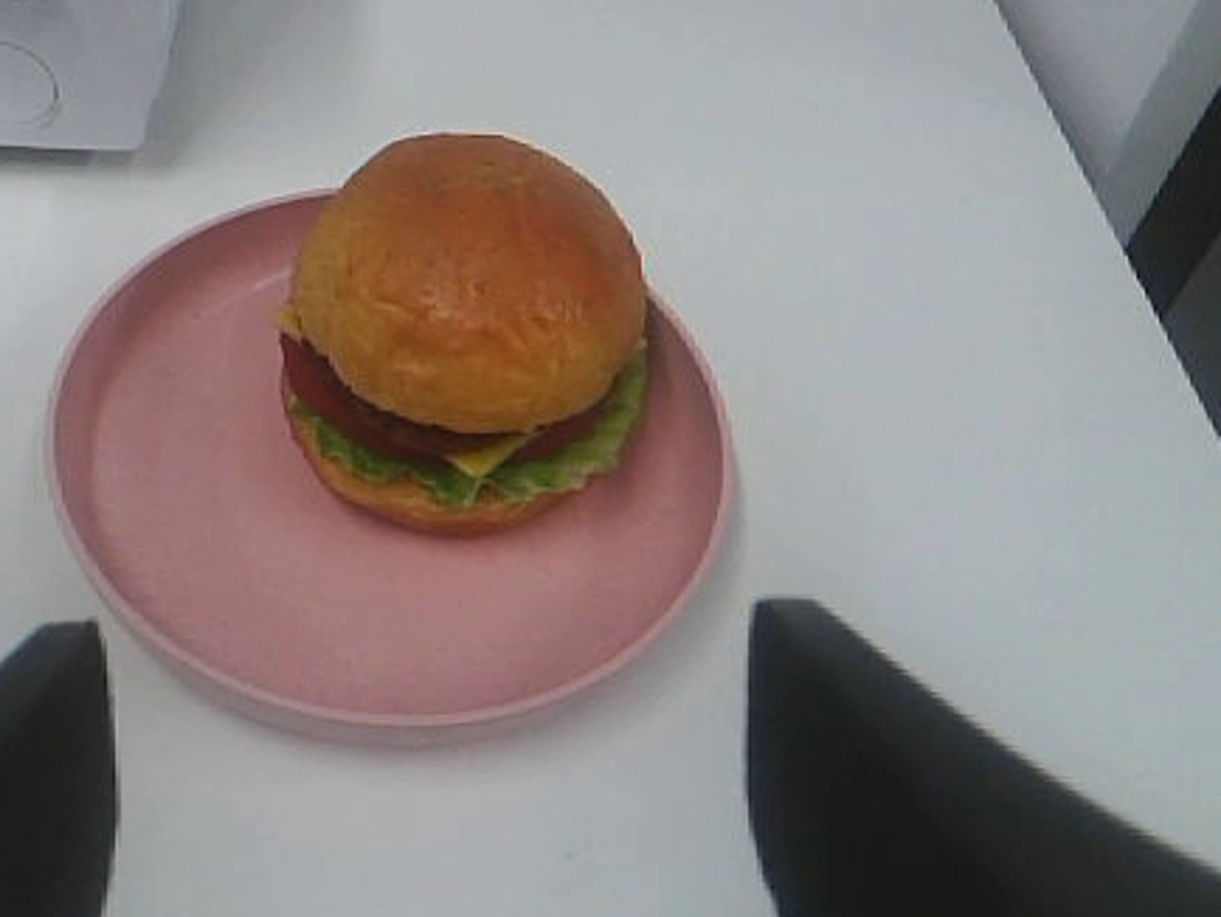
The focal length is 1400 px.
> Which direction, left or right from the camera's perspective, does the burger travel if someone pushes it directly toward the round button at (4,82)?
left
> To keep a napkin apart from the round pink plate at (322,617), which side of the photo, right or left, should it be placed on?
right
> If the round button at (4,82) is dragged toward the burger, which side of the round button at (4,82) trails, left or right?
left
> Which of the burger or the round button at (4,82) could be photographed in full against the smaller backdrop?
the round button
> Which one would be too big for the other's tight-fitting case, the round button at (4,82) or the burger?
the burger
